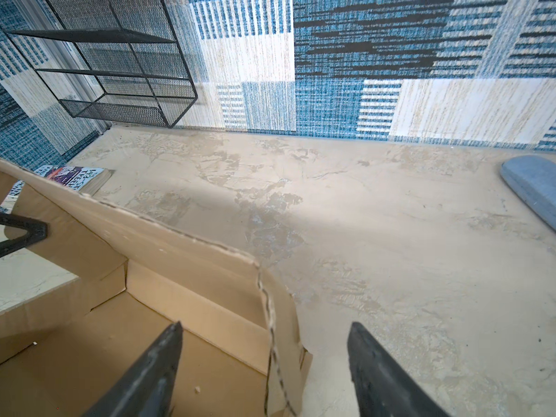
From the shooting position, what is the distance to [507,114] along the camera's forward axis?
17.93 inches

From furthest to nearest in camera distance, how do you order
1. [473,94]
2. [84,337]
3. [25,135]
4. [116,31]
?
[25,135], [473,94], [116,31], [84,337]

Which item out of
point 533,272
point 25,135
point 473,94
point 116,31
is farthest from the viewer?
point 25,135

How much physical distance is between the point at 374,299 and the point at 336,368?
0.093 m

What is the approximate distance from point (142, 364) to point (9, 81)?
824 mm

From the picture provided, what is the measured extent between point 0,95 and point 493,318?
0.997 metres

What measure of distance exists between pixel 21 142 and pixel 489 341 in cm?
97.4

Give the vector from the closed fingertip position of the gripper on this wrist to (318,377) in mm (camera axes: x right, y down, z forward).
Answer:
(49, 122, 165)

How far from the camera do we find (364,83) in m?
0.483

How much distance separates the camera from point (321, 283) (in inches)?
12.82

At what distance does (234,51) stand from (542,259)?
60.7 centimetres

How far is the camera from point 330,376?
260 millimetres

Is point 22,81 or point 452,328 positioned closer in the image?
point 452,328

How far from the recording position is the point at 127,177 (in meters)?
0.519

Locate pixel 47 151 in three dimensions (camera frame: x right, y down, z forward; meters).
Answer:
(-0.643, -0.149, 0.614)

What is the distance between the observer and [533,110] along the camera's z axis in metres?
0.441

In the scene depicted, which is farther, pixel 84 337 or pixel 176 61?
pixel 176 61

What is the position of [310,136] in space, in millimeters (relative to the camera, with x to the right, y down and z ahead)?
(79, -168, 589)

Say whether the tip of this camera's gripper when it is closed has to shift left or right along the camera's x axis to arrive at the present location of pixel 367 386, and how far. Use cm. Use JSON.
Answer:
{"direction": "right", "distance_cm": 3.7}

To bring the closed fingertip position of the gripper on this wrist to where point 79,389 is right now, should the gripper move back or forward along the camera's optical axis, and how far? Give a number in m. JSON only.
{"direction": "forward", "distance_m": 0.116}

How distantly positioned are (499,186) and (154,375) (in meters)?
0.530

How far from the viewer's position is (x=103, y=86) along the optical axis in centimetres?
63.2

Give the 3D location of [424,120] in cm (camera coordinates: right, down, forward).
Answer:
(29.9, -17.0, 50.1)

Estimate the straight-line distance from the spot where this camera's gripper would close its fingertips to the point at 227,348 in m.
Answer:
0.206

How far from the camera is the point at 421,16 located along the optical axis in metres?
0.394

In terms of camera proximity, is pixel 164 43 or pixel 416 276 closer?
pixel 416 276

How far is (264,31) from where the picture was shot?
0.465m
